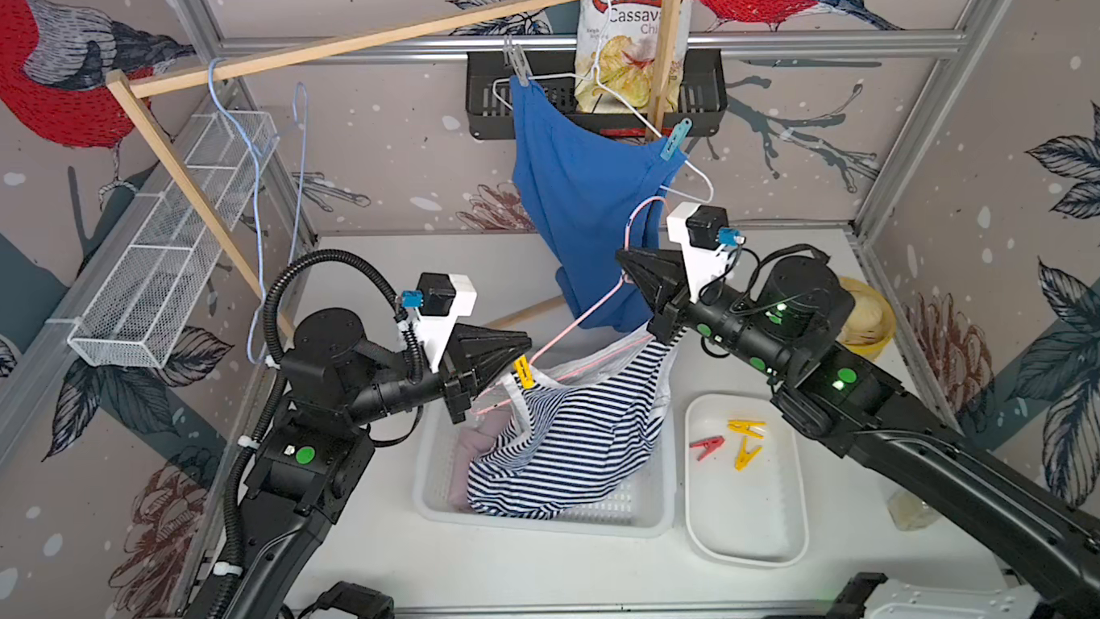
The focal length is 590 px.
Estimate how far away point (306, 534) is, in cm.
47.0
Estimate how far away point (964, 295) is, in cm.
98.2
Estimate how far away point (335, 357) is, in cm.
48.4
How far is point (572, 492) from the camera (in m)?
0.798
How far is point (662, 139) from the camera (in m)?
0.726
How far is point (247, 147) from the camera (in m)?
0.610
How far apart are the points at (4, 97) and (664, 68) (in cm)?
75.0
